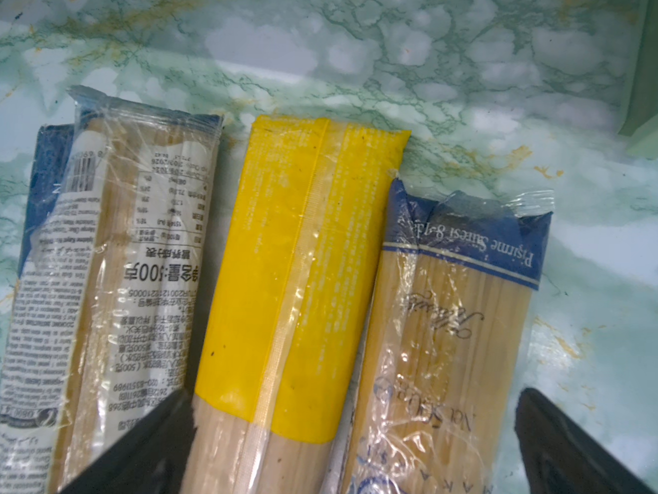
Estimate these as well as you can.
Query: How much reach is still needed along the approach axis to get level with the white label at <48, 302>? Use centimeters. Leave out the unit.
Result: 6
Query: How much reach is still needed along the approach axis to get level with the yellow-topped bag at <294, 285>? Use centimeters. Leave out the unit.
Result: 7
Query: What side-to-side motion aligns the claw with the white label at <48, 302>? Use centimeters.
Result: 13 to the left
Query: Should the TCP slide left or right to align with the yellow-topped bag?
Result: left
